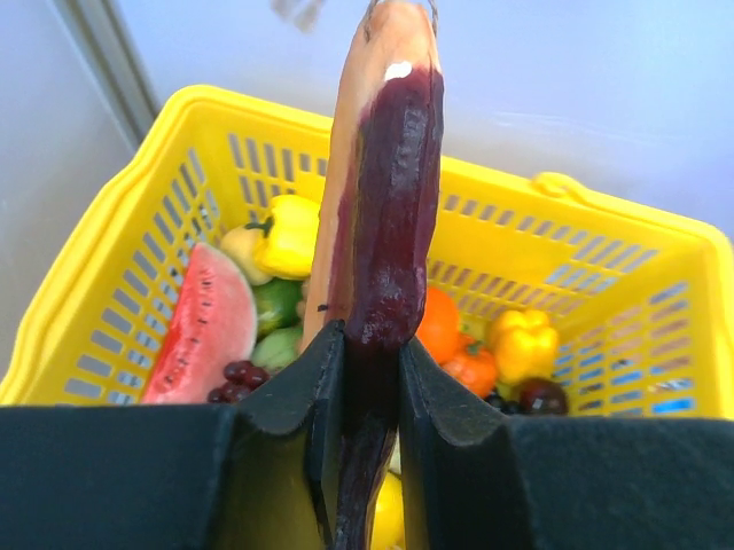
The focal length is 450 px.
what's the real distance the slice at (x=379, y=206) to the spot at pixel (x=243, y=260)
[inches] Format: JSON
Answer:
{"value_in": 13.6}
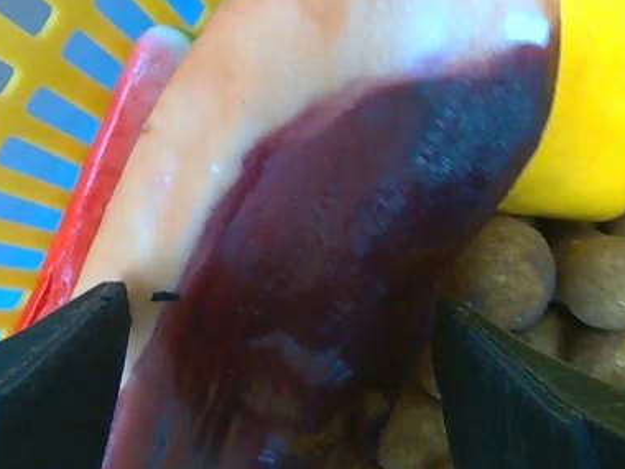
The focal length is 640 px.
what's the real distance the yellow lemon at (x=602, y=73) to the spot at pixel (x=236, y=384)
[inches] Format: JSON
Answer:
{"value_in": 4.3}
